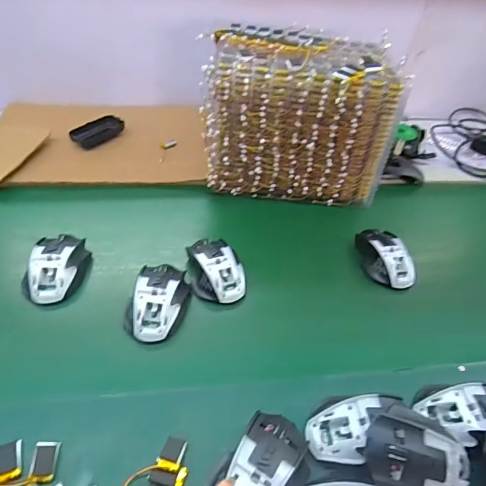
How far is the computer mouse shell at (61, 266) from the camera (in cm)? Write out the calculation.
Endpoints: (58, 235), (58, 304)
True size ~ 9.4 cm
Apparent size = 304 - 235 = 69 px
Focal length ~ 390 px
Distance = focal length * true size / apparent size = 390 * 9.4 / 69 = 53.1 cm
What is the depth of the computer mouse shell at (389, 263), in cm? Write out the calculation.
Endpoints: (359, 259), (412, 259)
True size ~ 8.3 cm
Apparent size = 412 - 359 = 53 px
Distance = focal length * true size / apparent size = 390 * 8.3 / 53 = 61.1 cm
